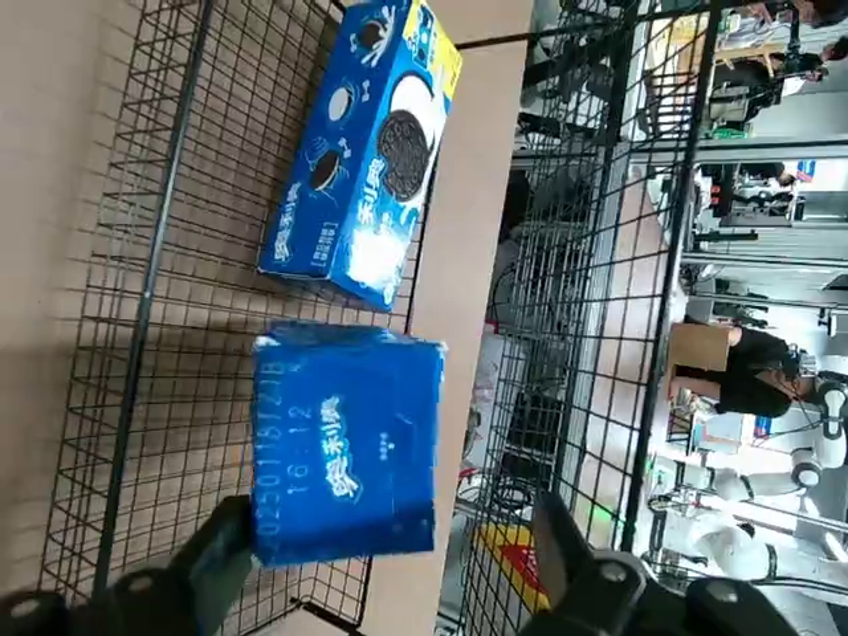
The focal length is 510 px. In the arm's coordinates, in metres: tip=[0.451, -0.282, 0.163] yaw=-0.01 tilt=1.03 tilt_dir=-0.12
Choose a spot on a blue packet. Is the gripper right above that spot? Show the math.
Blue packet: at (349, 444)
Spot straight below the gripper: (119, 404)
Gap right in the picture ≈ -0.021 m (as if seen from straight overhead; perspective puts the point's pixel right of the landing spot)
Gap up in the picture ≈ 0.028 m (as if seen from straight overhead; perspective puts the point's pixel below the landing spot)
Picture right, in the arm's axes = (cos(yaw), sin(yaw)) = (cos(-0.01), sin(-0.01)) = (1.000, -0.010)
Picture up, in the arm's axes = (-sin(yaw), cos(yaw)) = (0.010, 1.000)
Move = gap right · picture right + gap up · picture up = -0.021 · (1.000, -0.010) + 0.028 · (0.010, 1.000) = (-0.021, 0.028) m
Target = tip + move = (0.451, -0.282) + (-0.021, 0.028) = (0.430, -0.254) m
Length of the move = √((-0.021)² + 0.028²) = 0.035 m
Lined up (within 0.02 m)? 0.035 ≥ 0.02, so no
